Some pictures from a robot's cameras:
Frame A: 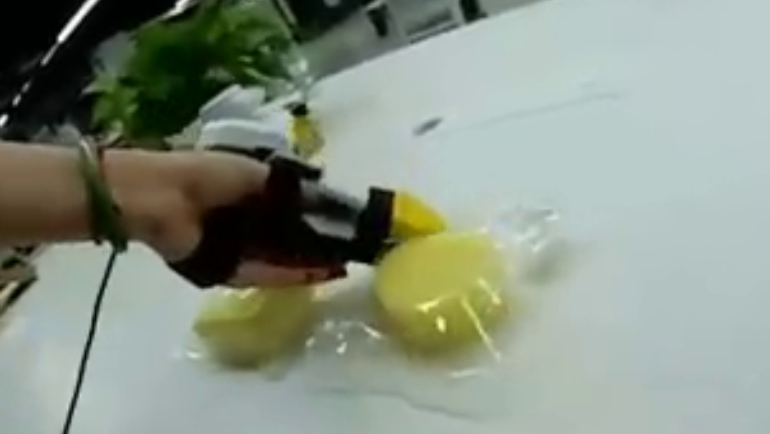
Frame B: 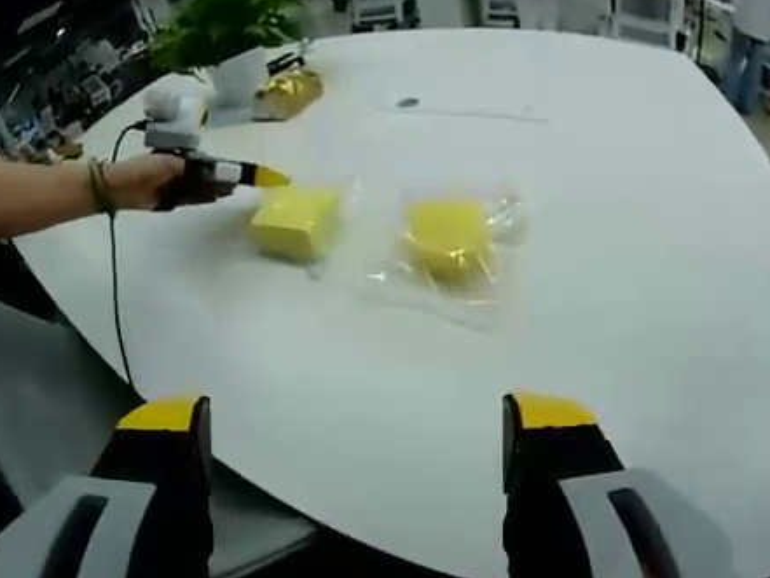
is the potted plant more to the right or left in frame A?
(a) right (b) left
b

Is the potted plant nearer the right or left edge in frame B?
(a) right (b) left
b

